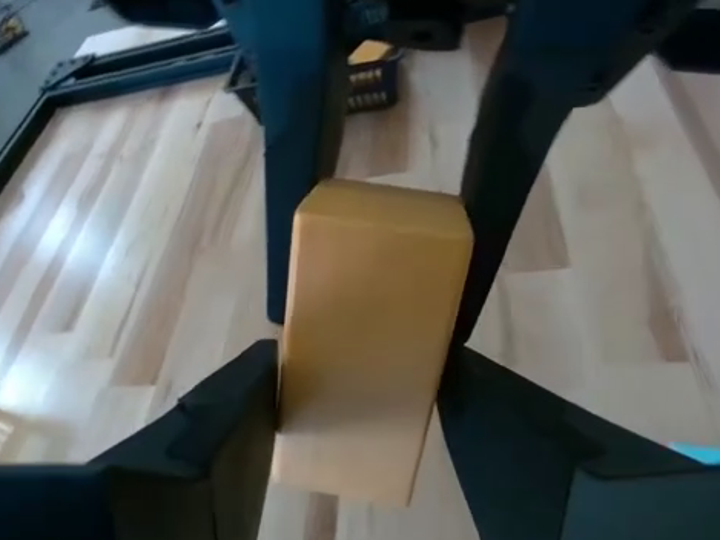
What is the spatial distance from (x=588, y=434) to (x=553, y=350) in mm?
232

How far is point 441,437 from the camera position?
26.7 cm

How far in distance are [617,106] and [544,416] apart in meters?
0.393

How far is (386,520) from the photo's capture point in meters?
0.247

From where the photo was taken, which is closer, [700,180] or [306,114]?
[306,114]

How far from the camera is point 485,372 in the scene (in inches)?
3.47

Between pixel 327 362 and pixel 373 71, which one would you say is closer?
pixel 327 362

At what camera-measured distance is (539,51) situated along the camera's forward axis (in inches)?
3.74

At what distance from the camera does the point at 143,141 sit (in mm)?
523

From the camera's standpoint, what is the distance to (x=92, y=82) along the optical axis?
61.2cm

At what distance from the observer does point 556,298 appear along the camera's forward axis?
1.000ft

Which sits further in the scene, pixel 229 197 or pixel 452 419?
pixel 229 197

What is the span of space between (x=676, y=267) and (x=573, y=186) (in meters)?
0.086

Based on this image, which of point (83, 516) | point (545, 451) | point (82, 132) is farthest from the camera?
point (82, 132)

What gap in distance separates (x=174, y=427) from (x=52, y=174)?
572 millimetres

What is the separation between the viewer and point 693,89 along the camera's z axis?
0.390 meters

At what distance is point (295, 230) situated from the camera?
8.5cm

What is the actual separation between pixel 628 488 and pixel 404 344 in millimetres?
43

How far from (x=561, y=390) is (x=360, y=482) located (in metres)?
0.201

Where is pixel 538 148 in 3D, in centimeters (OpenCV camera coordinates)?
(3.5, -2.4, 10.1)

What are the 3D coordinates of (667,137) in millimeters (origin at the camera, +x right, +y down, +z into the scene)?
(214, -93, 366)

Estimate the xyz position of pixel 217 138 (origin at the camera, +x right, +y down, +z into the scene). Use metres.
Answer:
(-0.145, -0.132, 0.492)

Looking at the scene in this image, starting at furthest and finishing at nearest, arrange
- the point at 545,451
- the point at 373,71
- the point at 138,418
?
the point at 373,71 > the point at 138,418 > the point at 545,451
